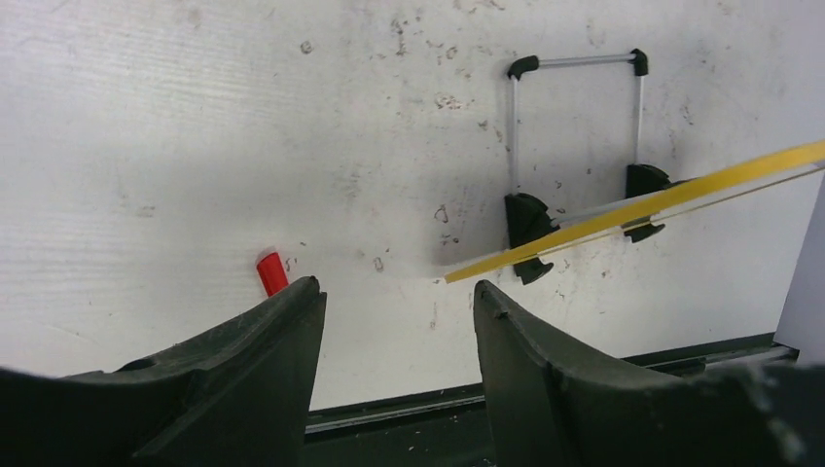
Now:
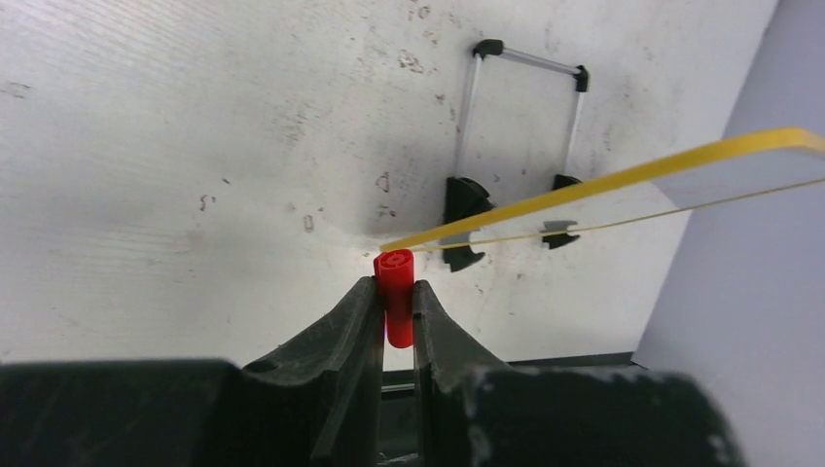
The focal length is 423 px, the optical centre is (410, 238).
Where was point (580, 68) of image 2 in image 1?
[635, 52]
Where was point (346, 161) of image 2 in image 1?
[403, 203]
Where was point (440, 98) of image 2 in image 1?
[483, 125]
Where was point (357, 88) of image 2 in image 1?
[401, 138]
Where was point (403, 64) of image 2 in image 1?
[440, 105]
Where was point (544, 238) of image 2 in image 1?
[625, 233]
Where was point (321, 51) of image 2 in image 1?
[362, 116]
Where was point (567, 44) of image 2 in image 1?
[616, 31]
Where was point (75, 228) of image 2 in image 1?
[199, 302]
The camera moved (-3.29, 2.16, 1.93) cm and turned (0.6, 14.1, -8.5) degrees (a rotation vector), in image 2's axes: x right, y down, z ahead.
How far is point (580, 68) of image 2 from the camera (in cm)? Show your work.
Match in image 1: (635, 52)
Lens distortion: small
Without the rotation = (635, 52) rotated by (-0.6, -14.1, 8.5) degrees = (536, 99)
Parallax in x = 536 - 580 = -44 px
Pixels from centre = 536 - 410 = 126 px
Depth = (focal length * move right - pixels from centre * move ahead) / parallax = (423 * (-3.29) - 126 * 1.93) / (-44) = (-1391.67 - 243.18) / (-44) = -1634.85 / (-44) = 37.2 cm
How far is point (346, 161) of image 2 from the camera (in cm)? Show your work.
Match in image 1: (403, 203)
Lens distortion: small
Without the rotation = (403, 203) rotated by (-0.6, -14.1, 8.5) degrees = (302, 198)
Parallax in x = 302 - 346 = -44 px
Pixels from centre = 302 - 410 = -108 px
Depth = (focal length * move right - pixels from centre * move ahead) / parallax = (423 * (-3.29) - (-108) * 1.93) / (-44) = (-1391.67 - (-208.44)) / (-44) = -1183.23 / (-44) = 26.9 cm
